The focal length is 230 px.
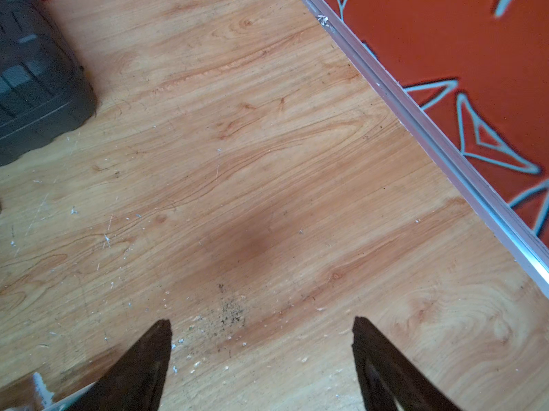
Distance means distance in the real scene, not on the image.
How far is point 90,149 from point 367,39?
395 millimetres

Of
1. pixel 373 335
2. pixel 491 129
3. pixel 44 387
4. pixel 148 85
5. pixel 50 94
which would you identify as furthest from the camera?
pixel 491 129

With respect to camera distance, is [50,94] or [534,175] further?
[534,175]

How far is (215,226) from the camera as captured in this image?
205mm

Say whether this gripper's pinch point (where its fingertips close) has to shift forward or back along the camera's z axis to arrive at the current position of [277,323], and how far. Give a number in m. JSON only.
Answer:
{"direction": "forward", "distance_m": 0.087}

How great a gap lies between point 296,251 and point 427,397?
0.141 m

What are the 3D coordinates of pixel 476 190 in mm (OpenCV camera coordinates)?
(238, -16, 285)

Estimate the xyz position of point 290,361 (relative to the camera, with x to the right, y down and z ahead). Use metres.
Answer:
(0.011, 0.109, 0.176)

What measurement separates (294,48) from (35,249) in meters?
0.328

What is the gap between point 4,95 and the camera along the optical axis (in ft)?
0.545

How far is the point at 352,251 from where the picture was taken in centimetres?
20.6

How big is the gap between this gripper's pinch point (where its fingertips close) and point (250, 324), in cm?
9.5

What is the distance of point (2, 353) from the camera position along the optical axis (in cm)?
16.3

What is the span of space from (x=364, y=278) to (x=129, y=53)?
342 millimetres

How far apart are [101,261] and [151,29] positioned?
0.266 metres

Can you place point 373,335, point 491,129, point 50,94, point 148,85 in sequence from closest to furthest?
point 373,335 < point 50,94 < point 148,85 < point 491,129

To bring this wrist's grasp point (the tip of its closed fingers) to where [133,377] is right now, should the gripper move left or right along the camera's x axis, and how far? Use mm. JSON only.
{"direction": "left", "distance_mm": 38}

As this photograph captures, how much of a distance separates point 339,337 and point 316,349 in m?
0.020

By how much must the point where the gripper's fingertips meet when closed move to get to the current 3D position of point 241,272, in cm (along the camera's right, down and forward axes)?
(-2.4, 0.4, 9.8)

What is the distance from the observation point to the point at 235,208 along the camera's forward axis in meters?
0.211

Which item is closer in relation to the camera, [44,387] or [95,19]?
[44,387]

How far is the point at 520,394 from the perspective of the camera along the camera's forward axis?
0.181m

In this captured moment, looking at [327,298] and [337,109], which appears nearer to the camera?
[327,298]

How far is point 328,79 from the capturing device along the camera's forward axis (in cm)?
26.8

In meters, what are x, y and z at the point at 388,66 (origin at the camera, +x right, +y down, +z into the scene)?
(0.166, -0.190, 0.343)

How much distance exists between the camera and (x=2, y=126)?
177 millimetres

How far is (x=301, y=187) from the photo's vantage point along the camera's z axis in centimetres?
22.2
